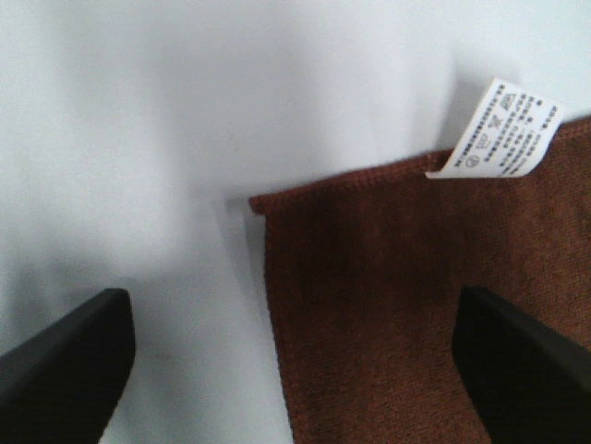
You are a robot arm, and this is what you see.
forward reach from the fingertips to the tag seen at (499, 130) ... 2.2 cm
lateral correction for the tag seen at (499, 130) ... Right by 5.7 cm
